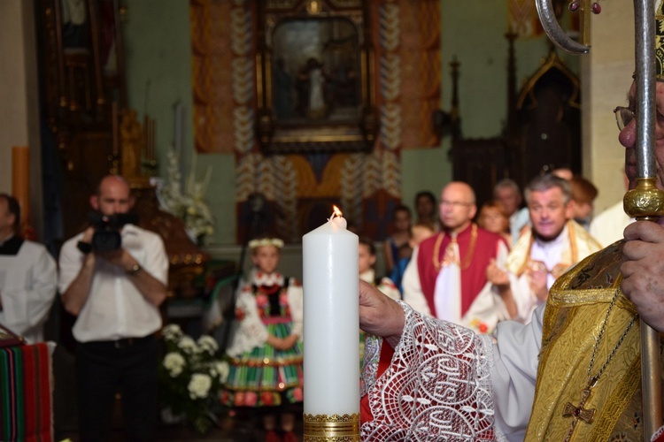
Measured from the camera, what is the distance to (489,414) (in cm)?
196

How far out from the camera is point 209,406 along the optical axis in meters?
7.50

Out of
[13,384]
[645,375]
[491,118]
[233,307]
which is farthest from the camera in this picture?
[491,118]

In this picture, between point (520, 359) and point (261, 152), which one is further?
point (261, 152)

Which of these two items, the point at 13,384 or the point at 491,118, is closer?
the point at 13,384

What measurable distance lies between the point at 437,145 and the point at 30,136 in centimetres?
569

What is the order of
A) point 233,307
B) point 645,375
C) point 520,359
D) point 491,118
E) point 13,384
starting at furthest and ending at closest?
point 491,118
point 233,307
point 13,384
point 520,359
point 645,375

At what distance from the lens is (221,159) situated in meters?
11.7

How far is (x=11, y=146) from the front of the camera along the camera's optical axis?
7.04 meters

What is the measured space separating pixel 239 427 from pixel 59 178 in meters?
3.86

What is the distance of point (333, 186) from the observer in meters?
11.6

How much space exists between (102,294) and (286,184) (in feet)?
20.7

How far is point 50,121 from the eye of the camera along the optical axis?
932 cm

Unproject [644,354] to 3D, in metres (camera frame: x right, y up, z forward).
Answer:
(0.49, -0.21, 1.44)

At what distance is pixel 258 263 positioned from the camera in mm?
7039

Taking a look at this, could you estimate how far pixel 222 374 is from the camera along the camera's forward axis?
6938 mm

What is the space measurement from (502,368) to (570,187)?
3.66 m

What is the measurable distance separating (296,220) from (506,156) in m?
2.74

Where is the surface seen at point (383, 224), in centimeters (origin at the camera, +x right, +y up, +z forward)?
(65, -5, 1153)

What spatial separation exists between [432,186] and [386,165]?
65 centimetres

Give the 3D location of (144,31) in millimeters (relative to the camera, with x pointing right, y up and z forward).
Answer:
(-2330, 2363, 11406)

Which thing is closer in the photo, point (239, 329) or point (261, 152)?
point (239, 329)

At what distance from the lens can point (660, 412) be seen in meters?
1.43
